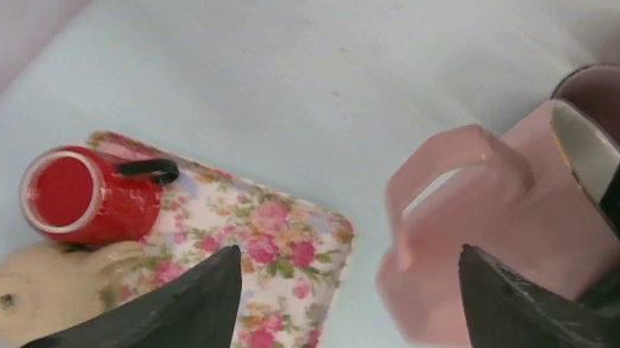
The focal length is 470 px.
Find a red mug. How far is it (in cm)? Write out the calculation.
Position in the image: (84, 194)
Endpoints: (91, 246), (104, 155)
Apparent span = sqrt((104 - 91)^2 + (246 - 155)^2) = 92 px
True span: about 8.2 cm
Distance from the camera = focal length * true span / apparent span = 470 * 8.2 / 92 = 41.9 cm
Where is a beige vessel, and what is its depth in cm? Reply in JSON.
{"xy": [31, 292], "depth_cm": 37.7}
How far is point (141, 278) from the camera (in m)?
0.461
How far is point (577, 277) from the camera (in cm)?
15.9
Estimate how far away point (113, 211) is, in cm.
40.2
